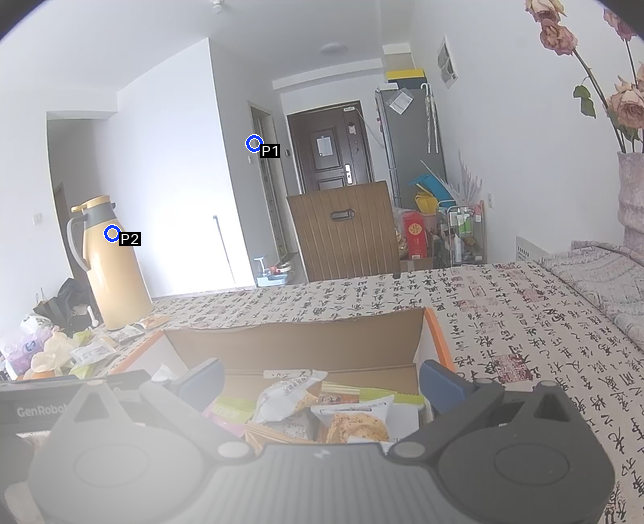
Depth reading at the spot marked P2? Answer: 54.4 cm
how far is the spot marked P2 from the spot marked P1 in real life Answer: 302.6 cm
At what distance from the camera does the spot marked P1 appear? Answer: 310.8 cm
